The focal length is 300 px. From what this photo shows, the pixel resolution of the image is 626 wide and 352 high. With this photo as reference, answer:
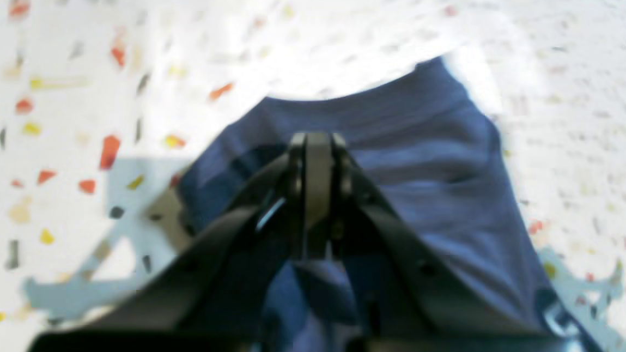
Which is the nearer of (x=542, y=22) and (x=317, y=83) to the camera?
(x=317, y=83)

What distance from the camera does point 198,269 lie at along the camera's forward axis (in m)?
0.065

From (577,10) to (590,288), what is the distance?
0.289 meters

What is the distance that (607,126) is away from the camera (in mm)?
265

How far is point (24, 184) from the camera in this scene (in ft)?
0.487

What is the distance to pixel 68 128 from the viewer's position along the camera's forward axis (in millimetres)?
159

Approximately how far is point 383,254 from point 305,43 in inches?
6.98

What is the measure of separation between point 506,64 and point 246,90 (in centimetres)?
22.5

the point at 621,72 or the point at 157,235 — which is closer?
the point at 157,235

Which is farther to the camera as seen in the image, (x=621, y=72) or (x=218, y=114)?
(x=621, y=72)

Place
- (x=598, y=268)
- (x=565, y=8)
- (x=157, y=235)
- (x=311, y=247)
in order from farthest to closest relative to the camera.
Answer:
(x=565, y=8) > (x=598, y=268) > (x=157, y=235) > (x=311, y=247)

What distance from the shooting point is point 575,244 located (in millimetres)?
217

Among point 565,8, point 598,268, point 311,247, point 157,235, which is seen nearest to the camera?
point 311,247

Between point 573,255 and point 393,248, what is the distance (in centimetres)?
22.9

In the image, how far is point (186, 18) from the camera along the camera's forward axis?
0.625 ft

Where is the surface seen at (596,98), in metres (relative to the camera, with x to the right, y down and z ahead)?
(0.269, -0.073, 0.273)

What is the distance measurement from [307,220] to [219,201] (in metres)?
0.072

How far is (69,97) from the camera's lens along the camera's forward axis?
16.3cm

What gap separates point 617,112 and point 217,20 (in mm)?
364

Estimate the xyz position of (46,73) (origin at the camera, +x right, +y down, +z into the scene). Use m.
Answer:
(-0.147, -0.057, 0.163)

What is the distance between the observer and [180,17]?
19.0 cm

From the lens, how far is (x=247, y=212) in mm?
82

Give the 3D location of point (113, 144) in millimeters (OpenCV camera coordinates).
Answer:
(-109, -17, 162)
